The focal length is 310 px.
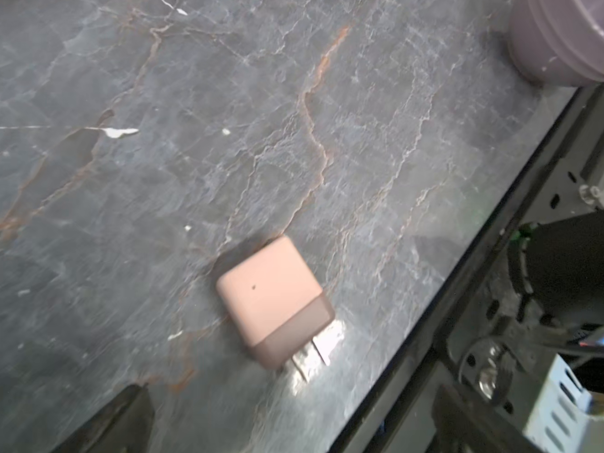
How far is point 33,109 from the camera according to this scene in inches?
5.74

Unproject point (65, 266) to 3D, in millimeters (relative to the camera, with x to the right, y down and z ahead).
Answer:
(-108, 17, 136)

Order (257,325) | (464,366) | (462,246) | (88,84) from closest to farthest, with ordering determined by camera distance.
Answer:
(257,325) < (88,84) < (464,366) < (462,246)

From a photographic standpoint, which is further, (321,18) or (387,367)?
(321,18)

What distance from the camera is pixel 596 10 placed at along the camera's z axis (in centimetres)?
26.3

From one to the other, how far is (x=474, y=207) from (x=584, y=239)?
0.209ft

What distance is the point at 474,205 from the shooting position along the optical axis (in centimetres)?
23.1

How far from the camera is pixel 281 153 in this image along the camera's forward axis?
18.7cm

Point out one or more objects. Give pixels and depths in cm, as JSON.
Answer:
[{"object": "lilac cup", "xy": [587, 17], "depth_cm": 21.9}]

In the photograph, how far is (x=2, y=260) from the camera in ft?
0.424

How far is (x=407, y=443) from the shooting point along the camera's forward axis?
171 mm

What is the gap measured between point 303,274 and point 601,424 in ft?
0.799

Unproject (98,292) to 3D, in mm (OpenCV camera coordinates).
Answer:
(-94, 29, 139)

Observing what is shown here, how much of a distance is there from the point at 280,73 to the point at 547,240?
19.8 cm

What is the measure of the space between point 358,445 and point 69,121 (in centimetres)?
21.6

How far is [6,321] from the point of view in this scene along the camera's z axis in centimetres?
12.5

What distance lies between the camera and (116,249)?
145 millimetres

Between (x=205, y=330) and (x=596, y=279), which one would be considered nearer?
(x=205, y=330)
